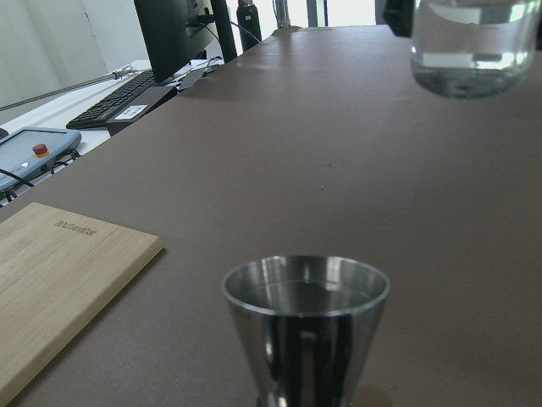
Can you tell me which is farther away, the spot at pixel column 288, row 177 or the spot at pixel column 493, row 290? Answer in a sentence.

The more distant is the spot at pixel column 288, row 177.

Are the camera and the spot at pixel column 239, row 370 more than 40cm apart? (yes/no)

No.

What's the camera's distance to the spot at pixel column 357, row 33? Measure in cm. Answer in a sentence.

It's roughly 112.1cm from the lens.

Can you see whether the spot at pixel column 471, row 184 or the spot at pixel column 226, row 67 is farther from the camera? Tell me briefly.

Farther: the spot at pixel column 226, row 67

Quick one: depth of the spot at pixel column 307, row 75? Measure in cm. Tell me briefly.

Roughly 88.4cm from the viewpoint.

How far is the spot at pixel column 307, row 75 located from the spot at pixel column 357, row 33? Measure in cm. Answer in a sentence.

The distance is about 34.9cm.

